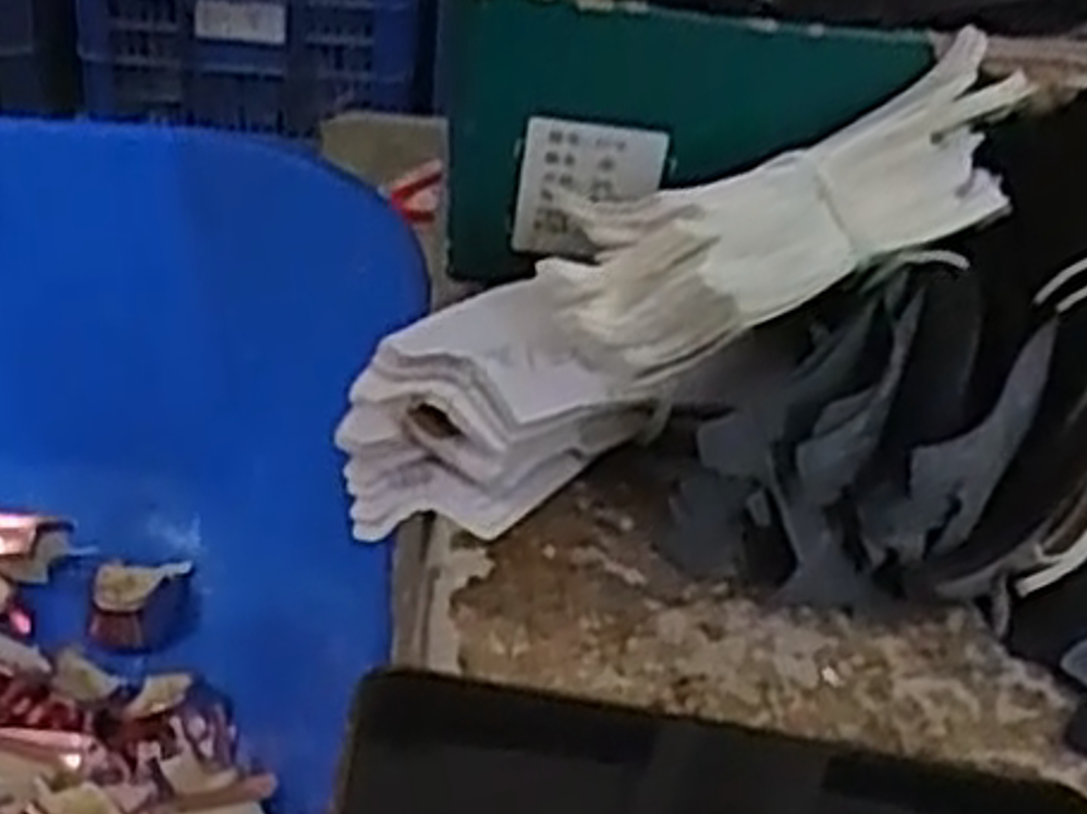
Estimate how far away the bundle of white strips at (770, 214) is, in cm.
42.9
